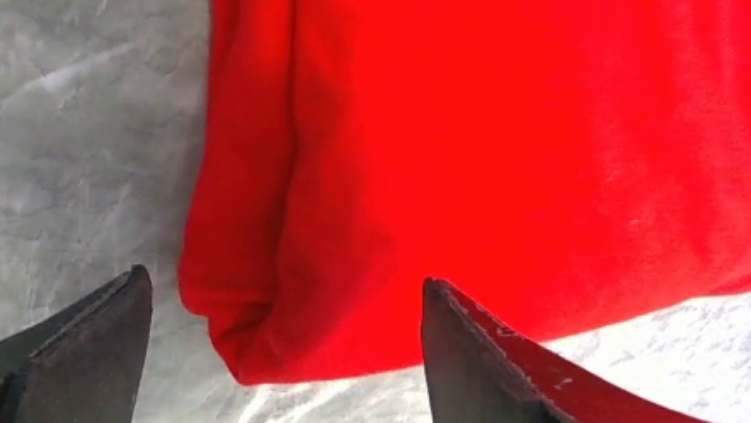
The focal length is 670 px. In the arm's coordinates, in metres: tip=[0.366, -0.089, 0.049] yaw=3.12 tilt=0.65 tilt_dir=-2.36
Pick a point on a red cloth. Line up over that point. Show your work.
Red cloth: at (535, 43)
Where the gripper would land: (249, 251)
Offset right in the picture ≈ 0.076 m
Offset up in the picture ≈ 0.047 m
Picture right, in the arm's axes = (cos(yaw), sin(yaw)) = (cos(3.12), sin(3.12)) = (-1.000, 0.022)
Picture up, in the arm's axes = (-sin(yaw), cos(yaw)) = (-0.022, -1.000)
Move = offset right × picture right + offset up × picture up = 0.076 × (-1.000, 0.022) + 0.047 × (-0.022, -1.000) = (-0.077, -0.045) m
New position = tip + move = (0.366, -0.089) + (-0.077, -0.045) = (0.289, -0.134) m
Length of the move = √((-0.077)² + (-0.045)²) = 0.089 m
Lined up to begin with (within 0.02 m)? 0.089 ≥ 0.02, so no
